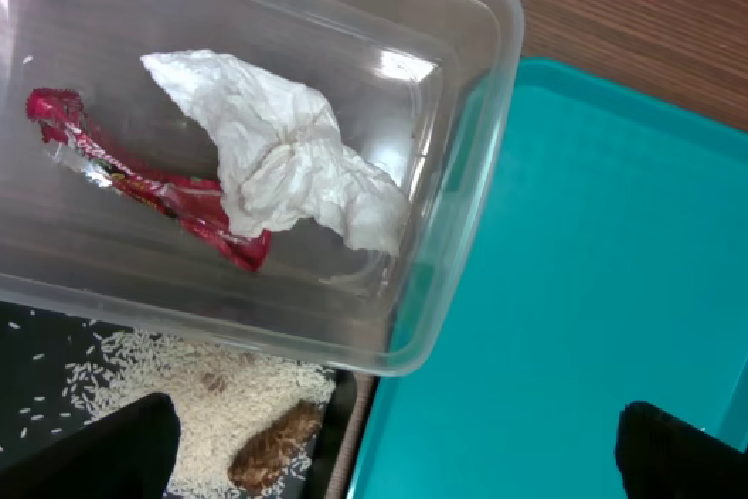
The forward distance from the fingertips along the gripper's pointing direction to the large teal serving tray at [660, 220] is 24.7 centimeters.
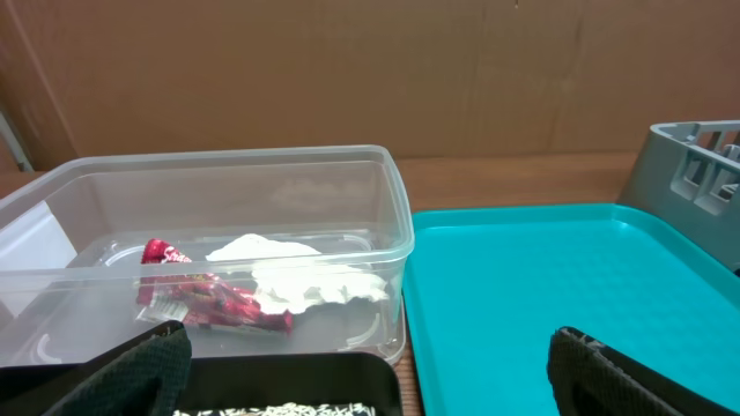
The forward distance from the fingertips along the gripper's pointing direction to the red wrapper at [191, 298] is 12.5 centimeters.
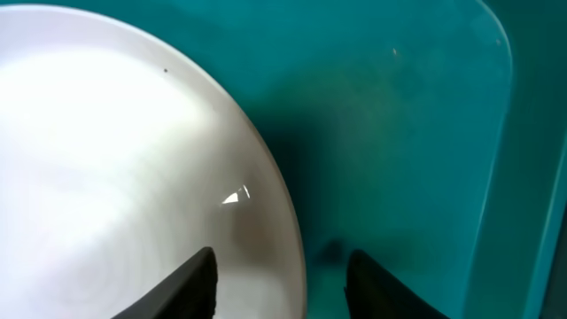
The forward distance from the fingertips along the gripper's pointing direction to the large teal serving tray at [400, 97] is 4.0 centimeters.
